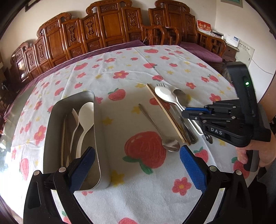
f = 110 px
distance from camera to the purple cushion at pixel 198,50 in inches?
31.3 inches

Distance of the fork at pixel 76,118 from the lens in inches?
9.1 inches

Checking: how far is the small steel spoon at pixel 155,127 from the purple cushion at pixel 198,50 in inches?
42.8 inches

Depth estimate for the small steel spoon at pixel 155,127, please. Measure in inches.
8.8 inches

